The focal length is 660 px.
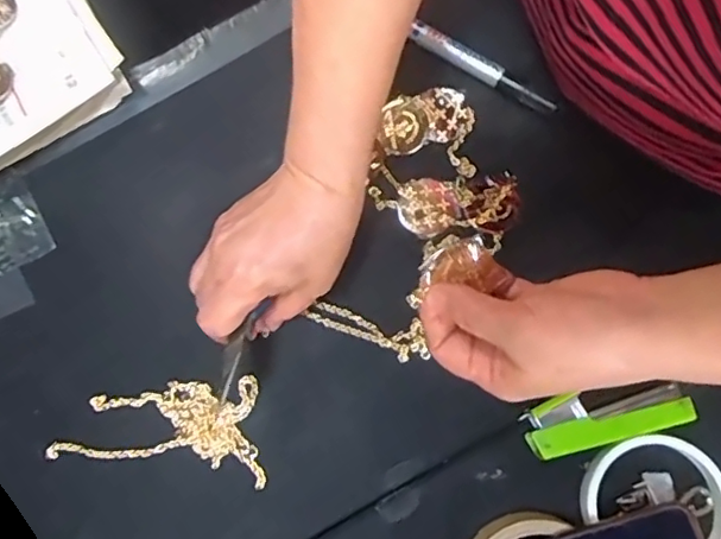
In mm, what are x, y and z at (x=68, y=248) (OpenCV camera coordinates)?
(-208, -15, 471)

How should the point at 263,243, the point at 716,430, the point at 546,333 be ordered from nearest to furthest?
the point at 546,333
the point at 263,243
the point at 716,430

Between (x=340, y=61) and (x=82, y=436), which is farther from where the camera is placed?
(x=82, y=436)

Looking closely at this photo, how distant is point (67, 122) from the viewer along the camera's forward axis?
471 millimetres

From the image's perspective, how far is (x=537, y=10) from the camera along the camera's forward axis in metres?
0.432

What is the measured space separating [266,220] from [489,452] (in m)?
0.208

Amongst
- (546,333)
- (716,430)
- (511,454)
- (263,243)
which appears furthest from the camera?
(716,430)

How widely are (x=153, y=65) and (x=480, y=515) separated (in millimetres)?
397

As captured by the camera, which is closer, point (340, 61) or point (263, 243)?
point (340, 61)

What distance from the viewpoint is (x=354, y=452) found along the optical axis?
0.436 m

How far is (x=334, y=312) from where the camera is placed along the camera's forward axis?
45.4cm

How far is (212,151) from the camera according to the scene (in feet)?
1.611

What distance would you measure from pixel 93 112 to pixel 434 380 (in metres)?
0.310

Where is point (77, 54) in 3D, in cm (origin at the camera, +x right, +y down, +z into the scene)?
(-20.4, -15.5, 47.7)

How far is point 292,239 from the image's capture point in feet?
1.237

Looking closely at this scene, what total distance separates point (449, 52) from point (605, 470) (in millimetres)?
302

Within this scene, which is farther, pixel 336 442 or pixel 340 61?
pixel 336 442

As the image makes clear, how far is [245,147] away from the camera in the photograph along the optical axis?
49.1cm

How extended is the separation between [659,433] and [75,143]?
17.58 inches

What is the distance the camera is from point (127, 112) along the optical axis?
1.610 ft

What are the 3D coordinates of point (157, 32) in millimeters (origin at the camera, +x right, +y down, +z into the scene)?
(-154, -179, 501)

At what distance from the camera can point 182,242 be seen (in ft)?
1.561

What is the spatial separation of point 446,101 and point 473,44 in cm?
4.8
